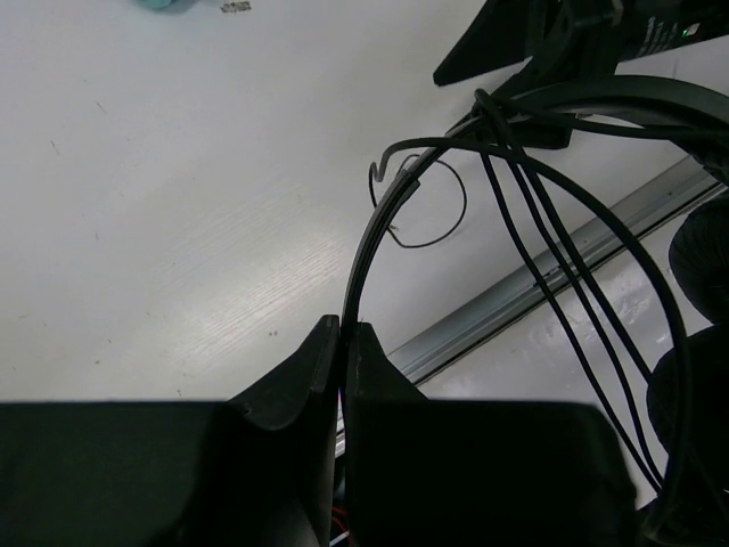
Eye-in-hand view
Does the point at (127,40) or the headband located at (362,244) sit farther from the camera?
The point at (127,40)
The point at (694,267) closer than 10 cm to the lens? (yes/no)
No
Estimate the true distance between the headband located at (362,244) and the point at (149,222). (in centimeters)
40.2 cm
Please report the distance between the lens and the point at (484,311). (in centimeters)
45.7 cm
